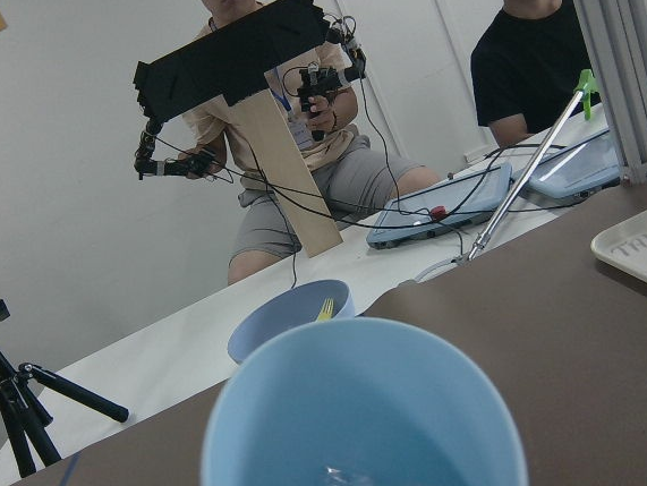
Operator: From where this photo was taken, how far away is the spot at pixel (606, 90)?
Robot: About 602 millimetres.
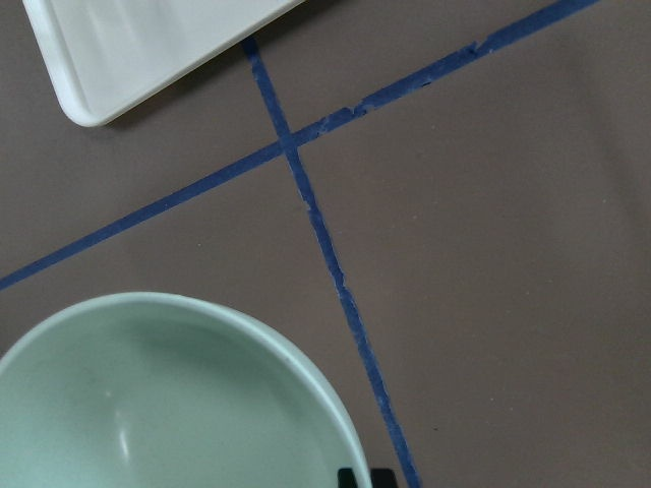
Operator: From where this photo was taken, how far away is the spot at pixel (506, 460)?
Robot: About 297 millimetres.
